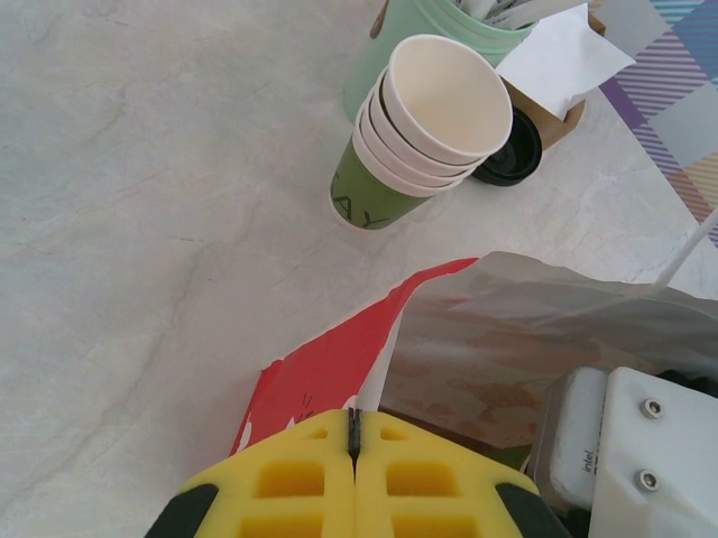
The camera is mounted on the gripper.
**Taking depth into account, what's the distance between pixel x=545, y=84 and pixel x=241, y=164? I need it in inches.**
About 14.2 in

**Pixel x=545, y=84 and pixel x=158, y=257: which one is nearer to the camera?**
Pixel x=158, y=257

**depth from camera for pixel x=30, y=164
I need it in inches.**
About 12.4 in

